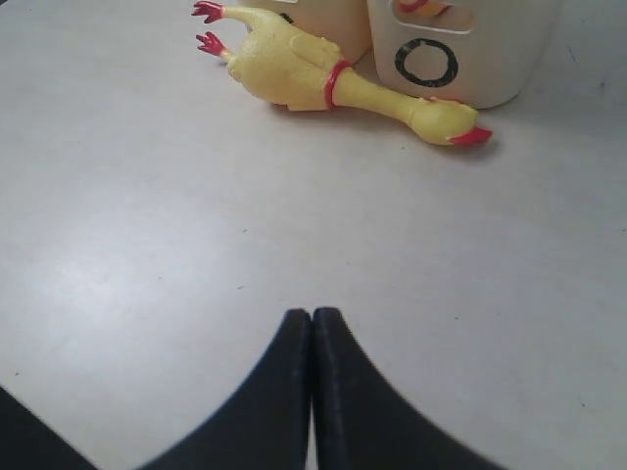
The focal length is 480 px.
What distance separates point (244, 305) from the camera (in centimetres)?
40.5

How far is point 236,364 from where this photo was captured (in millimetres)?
376

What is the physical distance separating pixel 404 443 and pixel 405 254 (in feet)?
1.154

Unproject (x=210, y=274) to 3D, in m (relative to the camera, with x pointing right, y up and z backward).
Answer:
(-0.091, -0.054, -0.430)

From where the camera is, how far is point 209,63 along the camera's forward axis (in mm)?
634

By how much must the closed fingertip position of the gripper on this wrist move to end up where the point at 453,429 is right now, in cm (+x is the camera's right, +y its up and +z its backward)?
(9.4, -11.1, -20.3)

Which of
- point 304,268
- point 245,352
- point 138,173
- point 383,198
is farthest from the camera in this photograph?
point 138,173

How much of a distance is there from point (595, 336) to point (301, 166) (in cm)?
29.1

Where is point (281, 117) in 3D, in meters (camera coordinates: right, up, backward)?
(-0.034, 0.110, -0.545)

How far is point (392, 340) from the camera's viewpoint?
14.42 inches

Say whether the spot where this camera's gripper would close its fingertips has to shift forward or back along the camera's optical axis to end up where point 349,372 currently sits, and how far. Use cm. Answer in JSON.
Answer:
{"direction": "back", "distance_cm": 3.4}

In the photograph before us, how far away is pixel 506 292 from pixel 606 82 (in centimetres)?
26.8

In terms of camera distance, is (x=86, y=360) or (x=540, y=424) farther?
(x=86, y=360)

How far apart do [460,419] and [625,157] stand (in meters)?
0.280

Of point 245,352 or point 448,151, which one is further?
point 448,151

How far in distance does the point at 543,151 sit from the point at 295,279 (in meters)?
0.259

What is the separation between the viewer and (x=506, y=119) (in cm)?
48.3

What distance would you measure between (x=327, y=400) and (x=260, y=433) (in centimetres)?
1.7

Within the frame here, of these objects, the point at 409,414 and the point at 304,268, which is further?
the point at 304,268

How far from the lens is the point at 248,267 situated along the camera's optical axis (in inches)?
16.87

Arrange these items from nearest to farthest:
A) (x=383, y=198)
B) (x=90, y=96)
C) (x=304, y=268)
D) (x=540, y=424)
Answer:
1. (x=540, y=424)
2. (x=304, y=268)
3. (x=383, y=198)
4. (x=90, y=96)

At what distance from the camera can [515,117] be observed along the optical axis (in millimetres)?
483

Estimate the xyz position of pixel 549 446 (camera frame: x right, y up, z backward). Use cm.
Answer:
(15.0, -14.6, -30.8)

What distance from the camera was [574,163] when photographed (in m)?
0.437

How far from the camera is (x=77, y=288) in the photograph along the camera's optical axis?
0.447 m

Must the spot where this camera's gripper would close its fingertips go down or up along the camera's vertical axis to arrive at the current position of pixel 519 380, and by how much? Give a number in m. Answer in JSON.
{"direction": "down", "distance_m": 0.082}

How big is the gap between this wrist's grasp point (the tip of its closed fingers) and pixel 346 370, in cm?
3.5
